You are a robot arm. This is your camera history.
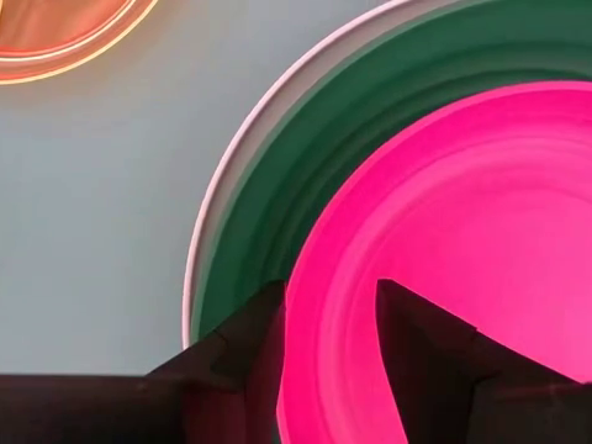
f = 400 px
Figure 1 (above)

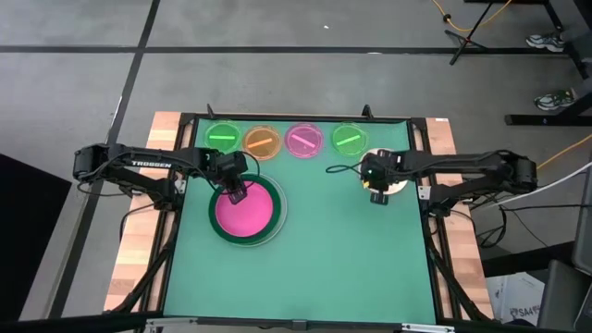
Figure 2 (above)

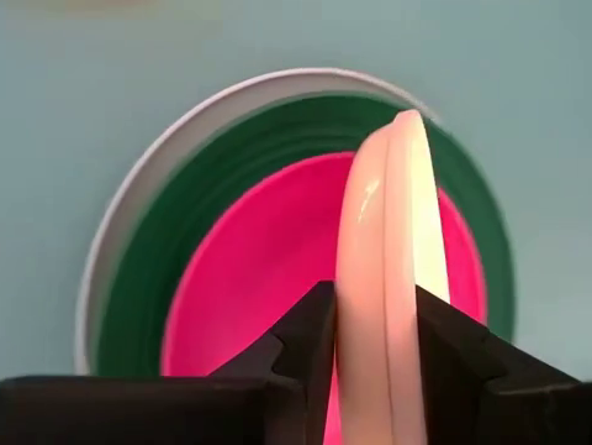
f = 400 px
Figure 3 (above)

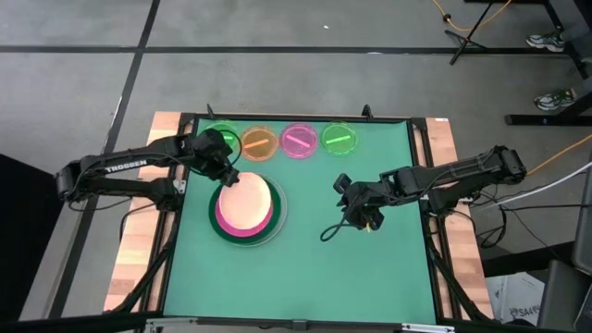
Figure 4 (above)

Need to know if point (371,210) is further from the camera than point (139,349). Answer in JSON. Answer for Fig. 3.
{"answer": false}
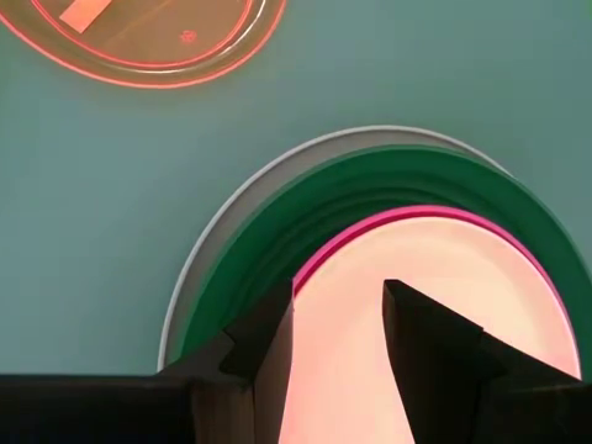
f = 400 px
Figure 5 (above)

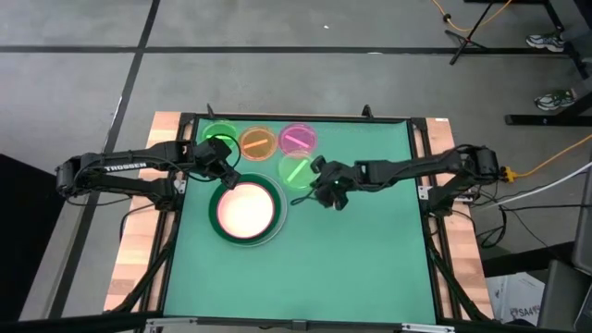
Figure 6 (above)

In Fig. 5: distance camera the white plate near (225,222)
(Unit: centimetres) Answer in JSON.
{"answer_cm": 20.2}
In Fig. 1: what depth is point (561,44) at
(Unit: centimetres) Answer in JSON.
{"answer_cm": 13.8}
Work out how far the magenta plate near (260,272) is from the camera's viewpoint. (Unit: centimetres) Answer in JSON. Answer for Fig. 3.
{"answer_cm": 19.2}
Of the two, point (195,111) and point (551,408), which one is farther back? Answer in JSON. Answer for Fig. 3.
{"answer": "point (195,111)"}
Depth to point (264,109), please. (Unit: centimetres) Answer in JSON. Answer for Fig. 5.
{"answer_cm": 22.1}
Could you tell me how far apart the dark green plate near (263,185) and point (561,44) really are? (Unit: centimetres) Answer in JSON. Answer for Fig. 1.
{"answer_cm": 11.3}
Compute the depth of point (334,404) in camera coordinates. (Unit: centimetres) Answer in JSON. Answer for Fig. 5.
{"answer_cm": 19.0}
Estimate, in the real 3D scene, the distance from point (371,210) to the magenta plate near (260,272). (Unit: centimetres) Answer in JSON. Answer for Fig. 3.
{"answer_cm": 10.6}
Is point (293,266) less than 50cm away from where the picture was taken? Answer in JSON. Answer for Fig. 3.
{"answer": true}
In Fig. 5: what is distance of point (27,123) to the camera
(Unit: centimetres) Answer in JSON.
{"answer_cm": 18.7}
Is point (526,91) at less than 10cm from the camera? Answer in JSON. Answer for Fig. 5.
{"answer": false}
